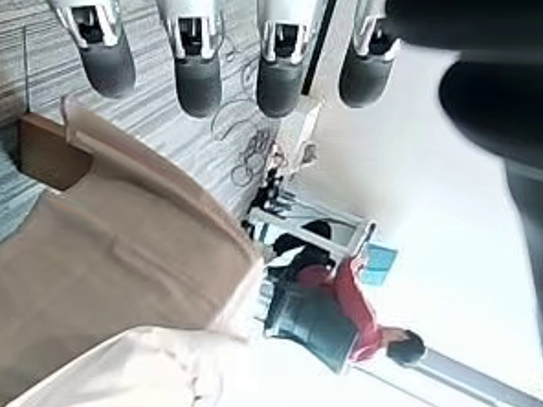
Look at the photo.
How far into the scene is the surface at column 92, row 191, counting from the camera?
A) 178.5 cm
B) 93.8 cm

B

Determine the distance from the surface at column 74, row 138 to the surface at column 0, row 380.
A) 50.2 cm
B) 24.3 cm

A

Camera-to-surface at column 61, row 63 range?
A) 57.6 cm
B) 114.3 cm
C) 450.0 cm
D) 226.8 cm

B

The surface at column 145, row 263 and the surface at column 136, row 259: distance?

1.4 cm.

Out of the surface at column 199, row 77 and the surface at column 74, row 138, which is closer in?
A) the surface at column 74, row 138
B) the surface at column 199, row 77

B

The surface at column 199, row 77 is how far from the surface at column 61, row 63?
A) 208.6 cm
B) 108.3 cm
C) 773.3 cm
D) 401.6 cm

B

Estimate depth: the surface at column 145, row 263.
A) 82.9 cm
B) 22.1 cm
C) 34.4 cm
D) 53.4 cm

A

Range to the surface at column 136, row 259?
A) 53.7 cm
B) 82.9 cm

B

